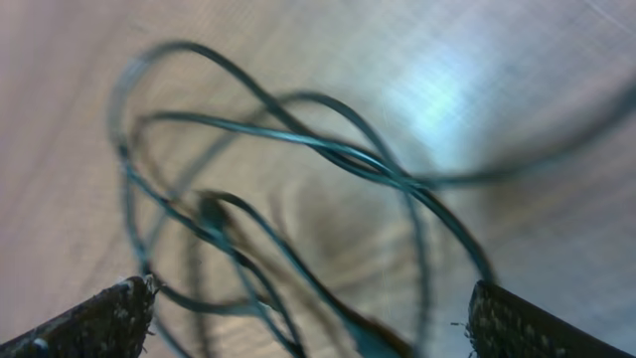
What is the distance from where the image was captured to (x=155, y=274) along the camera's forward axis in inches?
8.87

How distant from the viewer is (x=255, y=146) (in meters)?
0.176

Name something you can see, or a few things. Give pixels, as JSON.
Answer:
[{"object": "tangled cables", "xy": [342, 154]}]

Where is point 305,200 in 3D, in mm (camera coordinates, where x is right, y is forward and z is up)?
(-5, 166, -12)

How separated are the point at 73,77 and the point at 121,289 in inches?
9.53

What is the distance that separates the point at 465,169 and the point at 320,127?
6.8 centimetres

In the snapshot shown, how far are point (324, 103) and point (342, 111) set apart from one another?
0.010m

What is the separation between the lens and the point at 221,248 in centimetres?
19.5

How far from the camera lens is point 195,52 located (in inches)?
7.44

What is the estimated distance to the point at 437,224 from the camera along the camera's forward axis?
0.138 m

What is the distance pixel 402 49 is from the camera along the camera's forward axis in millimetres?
137

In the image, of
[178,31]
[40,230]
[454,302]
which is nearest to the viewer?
[454,302]

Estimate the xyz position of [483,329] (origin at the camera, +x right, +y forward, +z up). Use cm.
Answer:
(4.7, 8.9, -4.2)

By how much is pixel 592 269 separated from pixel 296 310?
5.17 inches

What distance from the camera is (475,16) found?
0.124m

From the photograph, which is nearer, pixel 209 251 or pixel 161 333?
pixel 209 251

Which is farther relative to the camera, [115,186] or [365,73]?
[115,186]

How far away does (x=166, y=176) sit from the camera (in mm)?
210
